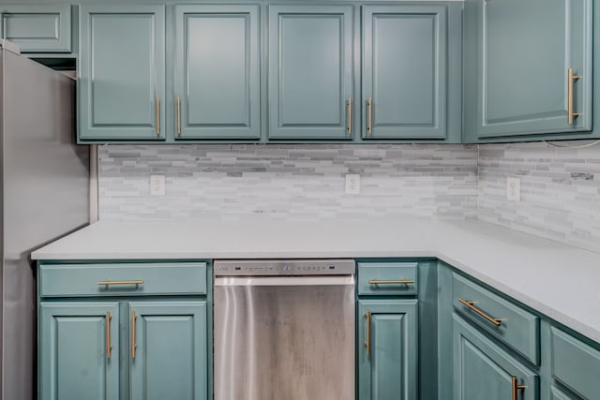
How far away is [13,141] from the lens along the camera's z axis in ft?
5.28

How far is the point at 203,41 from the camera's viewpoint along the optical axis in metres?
2.05

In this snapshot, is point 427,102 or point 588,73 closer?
point 588,73

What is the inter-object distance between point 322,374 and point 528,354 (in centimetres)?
83

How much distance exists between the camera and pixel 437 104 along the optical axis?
6.89 feet

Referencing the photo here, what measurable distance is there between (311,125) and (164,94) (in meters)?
0.72

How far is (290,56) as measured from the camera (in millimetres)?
2062

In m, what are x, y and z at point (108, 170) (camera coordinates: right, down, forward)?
(-1.06, -0.16, 2.38)

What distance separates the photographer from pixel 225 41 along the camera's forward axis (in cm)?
205

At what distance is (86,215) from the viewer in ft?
7.61

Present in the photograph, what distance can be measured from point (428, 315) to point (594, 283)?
0.65 m

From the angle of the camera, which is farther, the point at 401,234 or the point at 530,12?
the point at 401,234

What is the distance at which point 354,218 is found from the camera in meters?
2.46

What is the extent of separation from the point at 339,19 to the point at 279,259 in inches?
46.7

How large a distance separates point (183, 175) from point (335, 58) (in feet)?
3.41

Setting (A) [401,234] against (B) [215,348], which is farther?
(A) [401,234]

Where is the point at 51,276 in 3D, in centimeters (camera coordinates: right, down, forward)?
(-98, 30, 170)

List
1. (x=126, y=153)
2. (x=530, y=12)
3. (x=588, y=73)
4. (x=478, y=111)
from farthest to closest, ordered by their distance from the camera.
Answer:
1. (x=126, y=153)
2. (x=478, y=111)
3. (x=530, y=12)
4. (x=588, y=73)

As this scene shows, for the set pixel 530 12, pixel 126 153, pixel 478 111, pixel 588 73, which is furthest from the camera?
pixel 126 153

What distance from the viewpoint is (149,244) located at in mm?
1831

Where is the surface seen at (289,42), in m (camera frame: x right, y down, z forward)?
(-0.05, -0.75, 2.06)

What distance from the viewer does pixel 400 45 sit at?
208 centimetres

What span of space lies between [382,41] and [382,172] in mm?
713
